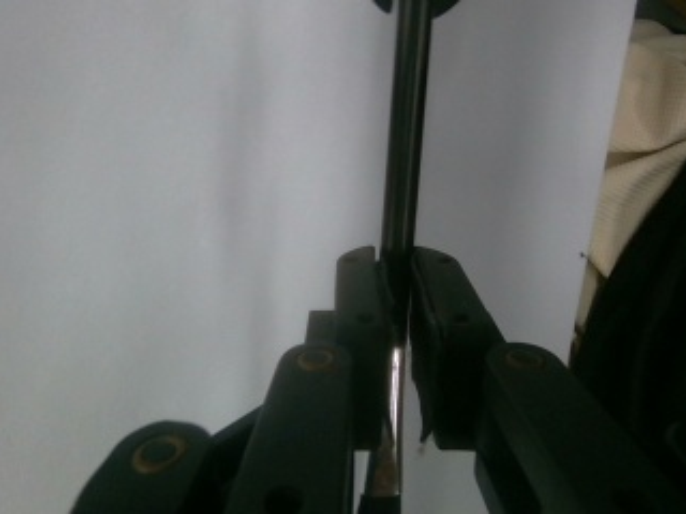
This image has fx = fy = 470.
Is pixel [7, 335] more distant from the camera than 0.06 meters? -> yes
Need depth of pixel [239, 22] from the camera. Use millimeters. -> Its depth is about 162 millimeters.
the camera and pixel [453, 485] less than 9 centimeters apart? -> no
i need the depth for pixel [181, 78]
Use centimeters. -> About 15.9 centimeters.
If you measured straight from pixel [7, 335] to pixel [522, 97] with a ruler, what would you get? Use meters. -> About 0.197 meters apart.
